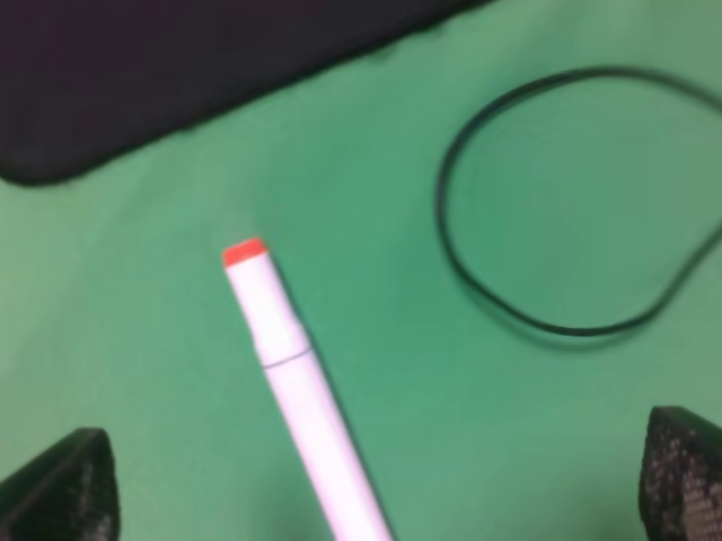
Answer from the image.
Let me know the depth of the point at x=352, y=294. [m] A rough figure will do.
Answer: 0.23 metres.
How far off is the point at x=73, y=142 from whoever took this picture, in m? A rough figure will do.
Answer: Roughly 0.21 metres.
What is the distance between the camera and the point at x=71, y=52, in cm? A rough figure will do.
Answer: Approximately 21 centimetres.
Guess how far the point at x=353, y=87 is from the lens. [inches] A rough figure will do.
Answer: Estimated at 9 inches.
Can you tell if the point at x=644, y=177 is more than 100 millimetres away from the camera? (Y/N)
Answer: Y
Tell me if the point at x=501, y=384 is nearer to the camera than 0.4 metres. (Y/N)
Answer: Y
